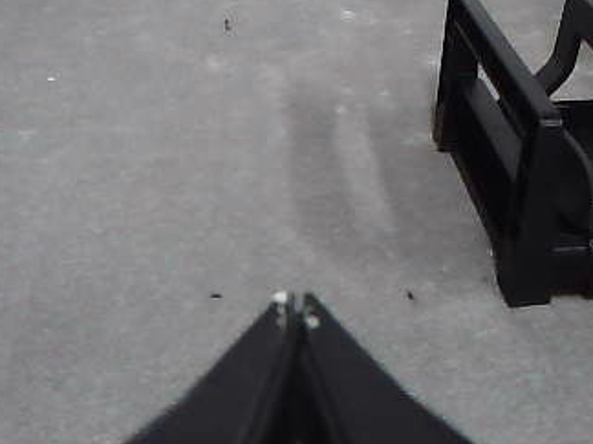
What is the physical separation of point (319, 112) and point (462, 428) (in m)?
0.199

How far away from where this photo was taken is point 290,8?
528 mm

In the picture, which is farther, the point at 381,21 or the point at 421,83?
the point at 381,21

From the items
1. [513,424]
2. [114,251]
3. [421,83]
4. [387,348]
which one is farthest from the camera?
[421,83]

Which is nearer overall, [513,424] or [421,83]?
[513,424]

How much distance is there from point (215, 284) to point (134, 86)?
0.545 ft

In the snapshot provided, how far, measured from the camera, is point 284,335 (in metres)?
0.115

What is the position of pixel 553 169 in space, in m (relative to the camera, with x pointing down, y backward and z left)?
(-0.018, -0.275, -0.085)

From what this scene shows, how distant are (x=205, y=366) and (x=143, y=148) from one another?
142 mm

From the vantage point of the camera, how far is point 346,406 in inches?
3.75

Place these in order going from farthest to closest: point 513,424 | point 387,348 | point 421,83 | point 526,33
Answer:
point 526,33 > point 421,83 > point 387,348 > point 513,424

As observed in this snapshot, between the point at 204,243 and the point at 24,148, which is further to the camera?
the point at 24,148

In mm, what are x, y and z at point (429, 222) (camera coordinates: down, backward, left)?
(0, -348, -56)

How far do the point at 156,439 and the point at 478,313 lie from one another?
0.231 meters

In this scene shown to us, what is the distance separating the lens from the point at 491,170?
33.5 centimetres

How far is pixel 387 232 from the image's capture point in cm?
34.3

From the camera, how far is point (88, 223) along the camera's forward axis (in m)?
0.347

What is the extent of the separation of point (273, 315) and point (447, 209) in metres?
0.242

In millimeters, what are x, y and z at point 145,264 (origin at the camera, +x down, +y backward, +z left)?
(16, -327, 59)

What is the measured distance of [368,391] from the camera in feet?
0.325

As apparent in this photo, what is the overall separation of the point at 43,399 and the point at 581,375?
0.176 m

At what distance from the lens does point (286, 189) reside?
0.366m

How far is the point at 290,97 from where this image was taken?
1.416 ft
